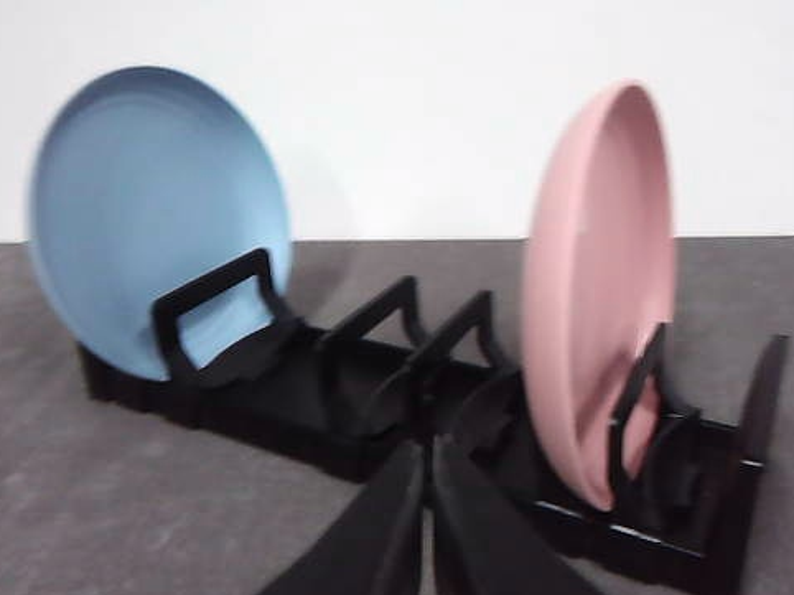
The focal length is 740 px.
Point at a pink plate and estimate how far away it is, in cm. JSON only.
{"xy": [598, 264], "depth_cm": 39.8}
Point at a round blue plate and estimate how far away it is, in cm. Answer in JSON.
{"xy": [155, 188], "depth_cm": 49.6}
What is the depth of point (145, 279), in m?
0.484
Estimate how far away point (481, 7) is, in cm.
67.2
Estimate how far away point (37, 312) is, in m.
0.619
